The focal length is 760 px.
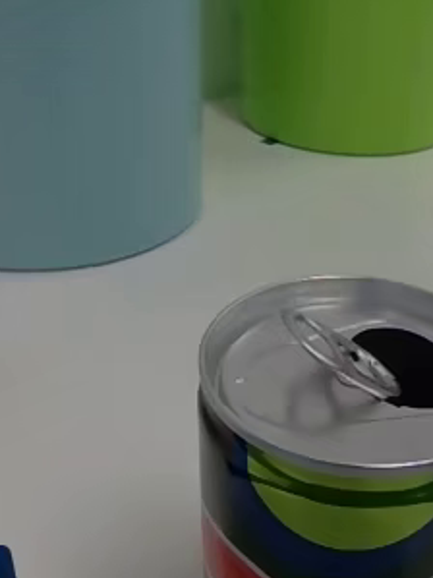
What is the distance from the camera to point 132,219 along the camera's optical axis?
0.362 meters

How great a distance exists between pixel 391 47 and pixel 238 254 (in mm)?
175

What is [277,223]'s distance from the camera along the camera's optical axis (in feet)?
1.329

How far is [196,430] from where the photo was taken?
265mm

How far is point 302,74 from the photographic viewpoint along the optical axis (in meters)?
0.473

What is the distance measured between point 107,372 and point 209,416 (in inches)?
7.26

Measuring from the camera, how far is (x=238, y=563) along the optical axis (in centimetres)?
12.3

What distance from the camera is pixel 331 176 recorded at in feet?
1.508

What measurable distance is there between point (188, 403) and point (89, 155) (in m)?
0.123

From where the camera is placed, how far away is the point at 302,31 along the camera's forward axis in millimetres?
461

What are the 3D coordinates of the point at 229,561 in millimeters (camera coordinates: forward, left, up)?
(125, -2, -46)

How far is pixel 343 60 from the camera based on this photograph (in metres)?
0.459

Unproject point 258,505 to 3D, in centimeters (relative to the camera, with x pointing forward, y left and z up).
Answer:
(11.2, -0.6, -3.2)

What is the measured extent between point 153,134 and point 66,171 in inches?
1.68

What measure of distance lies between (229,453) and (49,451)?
0.159 m

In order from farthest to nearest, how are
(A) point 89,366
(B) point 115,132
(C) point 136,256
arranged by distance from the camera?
1. (C) point 136,256
2. (B) point 115,132
3. (A) point 89,366

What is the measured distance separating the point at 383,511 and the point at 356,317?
0.041 metres

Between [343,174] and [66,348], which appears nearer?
[66,348]

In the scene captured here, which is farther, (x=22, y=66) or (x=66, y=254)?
(x=66, y=254)

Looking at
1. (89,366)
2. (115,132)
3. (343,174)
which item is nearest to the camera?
(89,366)

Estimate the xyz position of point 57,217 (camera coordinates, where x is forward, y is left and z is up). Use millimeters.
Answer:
(347, 69, 31)

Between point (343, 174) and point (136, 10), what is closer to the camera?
point (136, 10)

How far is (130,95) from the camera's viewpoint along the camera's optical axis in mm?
335
